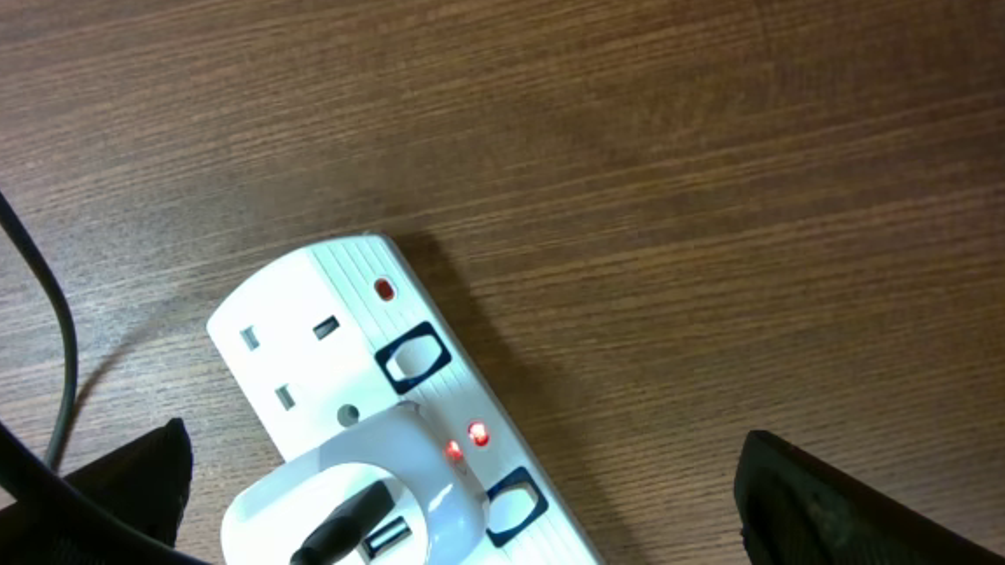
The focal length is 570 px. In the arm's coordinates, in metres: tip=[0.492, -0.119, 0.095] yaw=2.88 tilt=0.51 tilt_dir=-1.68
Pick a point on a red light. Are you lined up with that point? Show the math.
Red light: at (476, 431)
Where the gripper would land: (489, 378)
Gap right in the image ≈ -0.004 m
Gap up in the image ≈ -0.016 m
Image right, in the arm's axes = (cos(yaw), sin(yaw)) = (cos(2.88), sin(2.88)) = (-0.966, 0.259)
Image up, in the arm's axes = (-sin(yaw), cos(yaw)) = (-0.259, -0.966)
Move = gap right × image right + gap up × image up = -0.004 × (-0.966, 0.259) + (-0.016) × (-0.259, -0.966) = (0.008, 0.014) m
Target = tip + move = (0.492, -0.119) + (0.008, 0.014) = (0.500, -0.105) m
Distance to move = √(0.008² + 0.014²) = 0.016 m
Lined up (within 0.02 m)? 0.016 < 0.02, so yes
